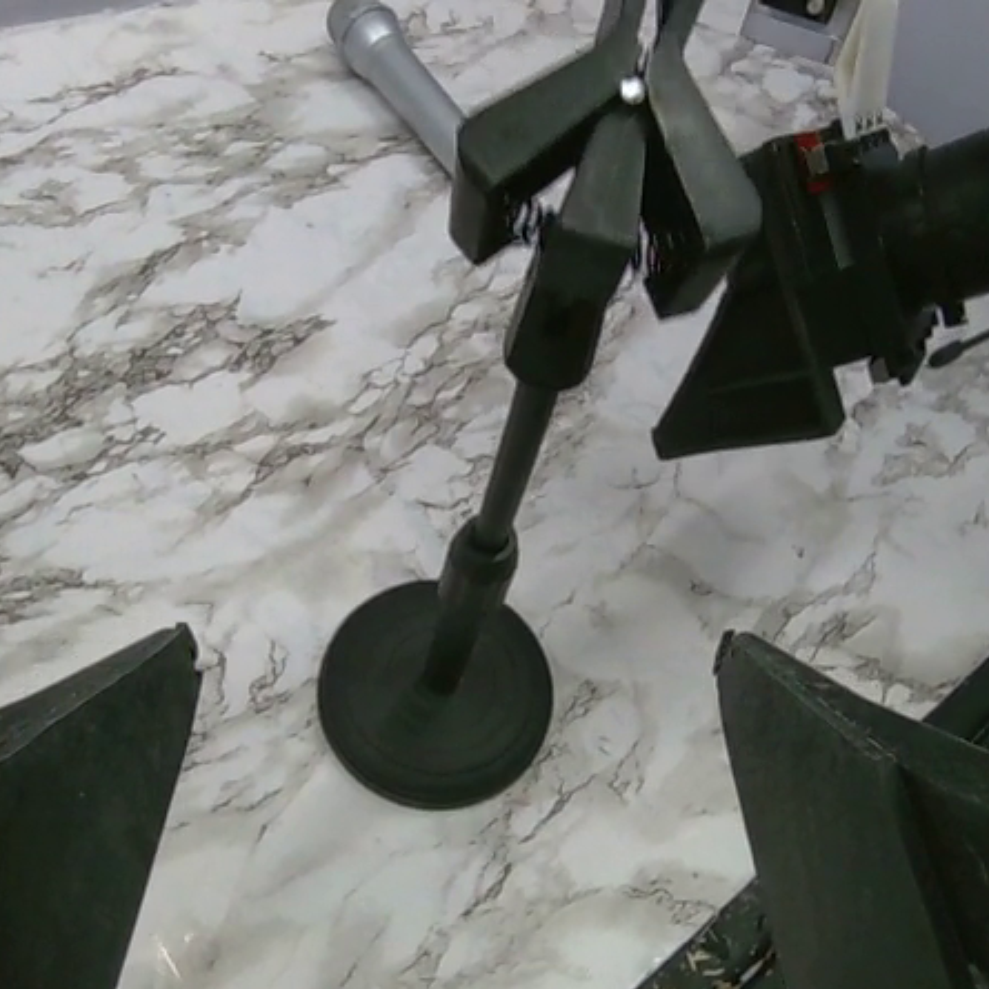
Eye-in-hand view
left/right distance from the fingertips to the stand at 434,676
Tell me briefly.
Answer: Best guess: 1.9 cm left.
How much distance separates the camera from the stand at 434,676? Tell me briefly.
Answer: It's roughly 38.4 cm from the lens.
